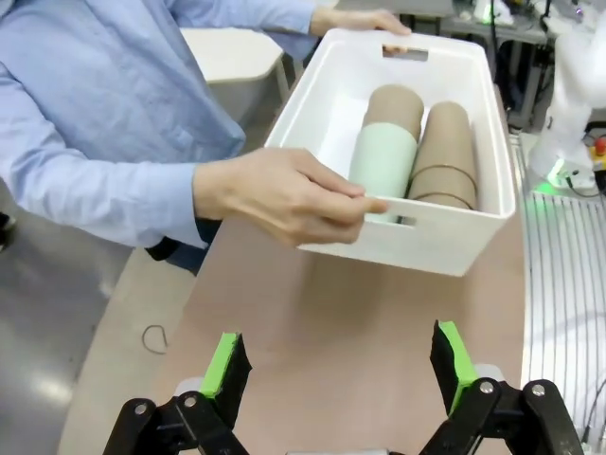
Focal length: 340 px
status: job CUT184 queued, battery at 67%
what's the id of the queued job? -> the queued job is CUT184.
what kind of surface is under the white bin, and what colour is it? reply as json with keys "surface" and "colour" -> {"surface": "table", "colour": "brown"}
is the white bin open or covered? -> open at the top
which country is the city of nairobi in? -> kenya
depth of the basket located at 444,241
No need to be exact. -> The camera is 332 millimeters from the basket located at 444,241.
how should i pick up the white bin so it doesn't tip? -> hold both ends, keep it level
